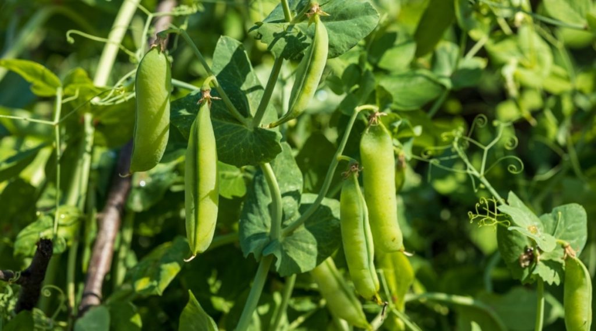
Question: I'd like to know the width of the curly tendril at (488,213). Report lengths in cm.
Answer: Roughly 1.5 centimeters

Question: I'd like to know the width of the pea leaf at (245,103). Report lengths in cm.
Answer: Roughly 4.6 centimeters

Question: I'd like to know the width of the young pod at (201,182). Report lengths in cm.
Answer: Roughly 1.4 centimeters

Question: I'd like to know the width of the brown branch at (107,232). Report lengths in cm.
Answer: Roughly 1.1 centimeters

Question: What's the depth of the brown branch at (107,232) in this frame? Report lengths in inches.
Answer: Roughly 24.1 inches

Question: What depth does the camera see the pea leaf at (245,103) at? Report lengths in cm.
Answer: Roughly 50.2 centimeters

